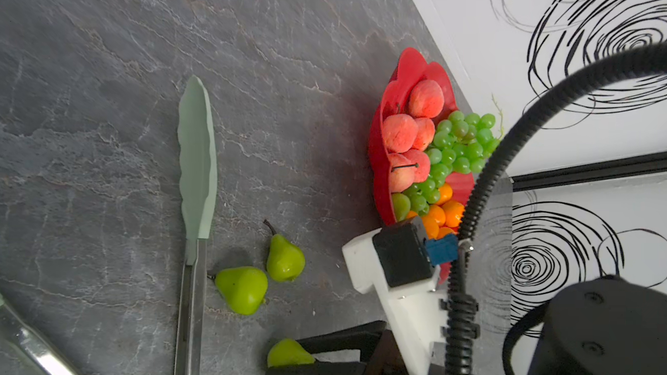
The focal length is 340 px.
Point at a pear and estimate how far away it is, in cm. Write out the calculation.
Position in the image: (241, 283)
Edges: (224, 300), (264, 274)
Span in pixels = sqrt((264 - 224)**2 + (300 - 274)**2) = 48 px
Physical span ~ 3.0 cm
Distance from the camera = focal length * physical span / span in pixels = 340 * 3.0 / 48 = 21.2 cm
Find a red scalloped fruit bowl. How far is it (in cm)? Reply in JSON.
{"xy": [414, 69], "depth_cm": 39.6}
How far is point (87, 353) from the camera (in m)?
0.178
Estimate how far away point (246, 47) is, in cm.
27.3
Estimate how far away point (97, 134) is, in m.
0.190
